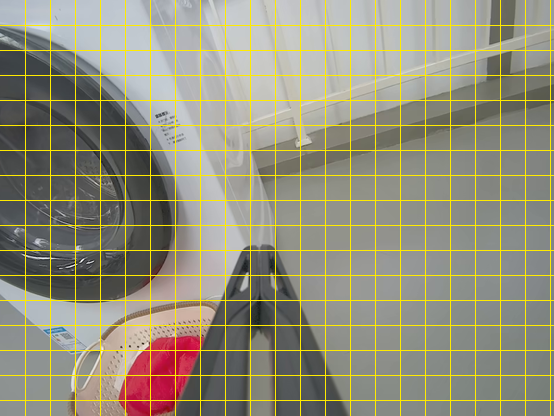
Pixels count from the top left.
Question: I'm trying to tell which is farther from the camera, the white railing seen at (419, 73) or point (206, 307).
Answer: white railing seen at (419, 73)

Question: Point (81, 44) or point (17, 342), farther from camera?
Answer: point (17, 342)

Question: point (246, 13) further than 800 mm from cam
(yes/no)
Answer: Yes.

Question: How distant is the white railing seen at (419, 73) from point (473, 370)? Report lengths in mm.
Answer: 1218

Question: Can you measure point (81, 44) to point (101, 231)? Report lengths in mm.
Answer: 338

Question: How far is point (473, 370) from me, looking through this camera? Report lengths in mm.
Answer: 486

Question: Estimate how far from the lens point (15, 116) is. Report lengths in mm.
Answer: 422

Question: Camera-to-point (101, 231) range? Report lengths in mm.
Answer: 544

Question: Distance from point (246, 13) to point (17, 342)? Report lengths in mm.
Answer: 1582

